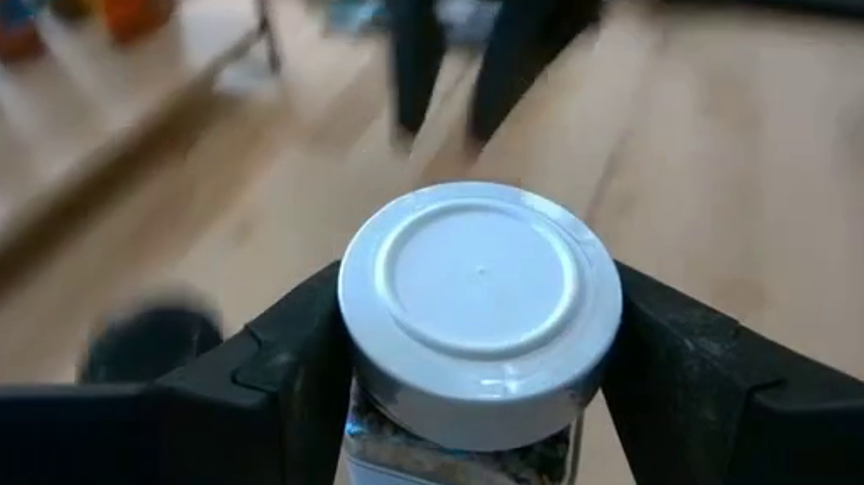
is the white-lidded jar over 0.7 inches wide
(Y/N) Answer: Y.
